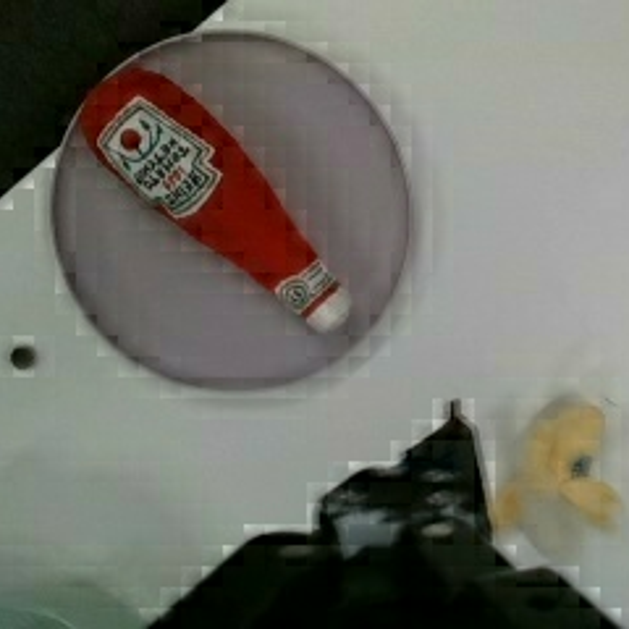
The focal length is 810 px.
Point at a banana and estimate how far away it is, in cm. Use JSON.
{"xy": [562, 465], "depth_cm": 58.0}
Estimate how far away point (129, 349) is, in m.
0.549
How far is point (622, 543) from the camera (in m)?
0.581
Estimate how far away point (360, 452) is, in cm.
57.1
